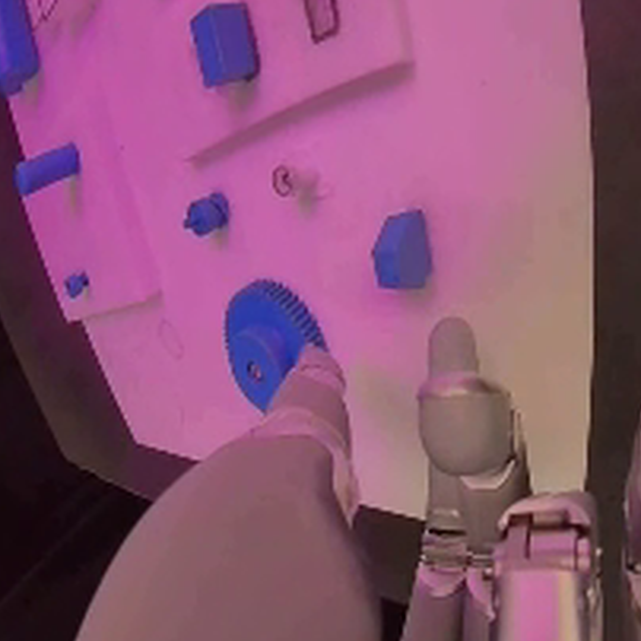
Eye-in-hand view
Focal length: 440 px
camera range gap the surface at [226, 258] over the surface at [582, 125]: 10.8cm
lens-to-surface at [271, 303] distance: 19.7cm
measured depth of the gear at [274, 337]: 19.8cm
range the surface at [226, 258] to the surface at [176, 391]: 11.7cm
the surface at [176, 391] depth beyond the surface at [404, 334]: 12.7cm
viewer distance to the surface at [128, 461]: 41.9cm
